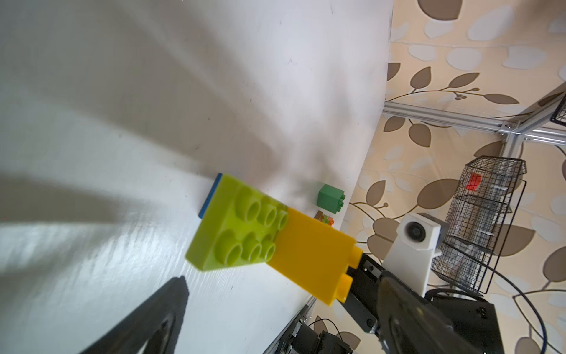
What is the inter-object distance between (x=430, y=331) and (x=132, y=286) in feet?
0.454

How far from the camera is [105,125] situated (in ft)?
0.253

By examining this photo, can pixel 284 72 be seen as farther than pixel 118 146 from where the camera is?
Yes

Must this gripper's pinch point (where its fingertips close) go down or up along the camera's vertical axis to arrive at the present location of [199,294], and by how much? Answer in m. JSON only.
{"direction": "down", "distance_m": 0.040}

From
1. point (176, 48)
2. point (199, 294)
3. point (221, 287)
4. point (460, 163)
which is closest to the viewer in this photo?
point (176, 48)

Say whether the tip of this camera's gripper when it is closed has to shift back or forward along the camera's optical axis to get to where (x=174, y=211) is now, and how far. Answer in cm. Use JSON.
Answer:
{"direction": "forward", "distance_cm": 2.1}

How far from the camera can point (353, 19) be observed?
25.2 cm

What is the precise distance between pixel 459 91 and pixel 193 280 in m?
0.829

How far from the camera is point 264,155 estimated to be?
0.580 feet

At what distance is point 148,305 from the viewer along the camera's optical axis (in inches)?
2.87

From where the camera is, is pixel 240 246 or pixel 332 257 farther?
pixel 332 257

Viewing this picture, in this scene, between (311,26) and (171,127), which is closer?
(171,127)

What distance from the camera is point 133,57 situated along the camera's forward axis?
0.078 m

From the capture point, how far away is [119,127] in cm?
8.1

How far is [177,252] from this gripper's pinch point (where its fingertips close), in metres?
0.076

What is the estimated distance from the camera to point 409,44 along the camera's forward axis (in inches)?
20.29

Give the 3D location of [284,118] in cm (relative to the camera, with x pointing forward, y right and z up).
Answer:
(18.6, 0.2, 5.1)

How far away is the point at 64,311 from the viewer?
0.279 ft

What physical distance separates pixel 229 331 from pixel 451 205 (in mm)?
777

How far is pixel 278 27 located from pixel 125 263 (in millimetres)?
166

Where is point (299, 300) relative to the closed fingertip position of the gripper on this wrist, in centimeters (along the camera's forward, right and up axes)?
(41.9, 4.4, -25.3)

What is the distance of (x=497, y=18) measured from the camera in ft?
1.273

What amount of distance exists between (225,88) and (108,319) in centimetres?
13.4

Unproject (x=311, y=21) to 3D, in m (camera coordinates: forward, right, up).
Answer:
(0.174, 0.026, 0.128)

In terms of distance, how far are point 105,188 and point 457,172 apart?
93.7 centimetres

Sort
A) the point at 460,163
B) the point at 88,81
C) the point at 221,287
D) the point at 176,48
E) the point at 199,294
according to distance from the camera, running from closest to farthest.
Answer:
the point at 88,81, the point at 176,48, the point at 199,294, the point at 221,287, the point at 460,163

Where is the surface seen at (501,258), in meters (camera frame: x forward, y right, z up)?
(0.621, 0.693, -0.243)
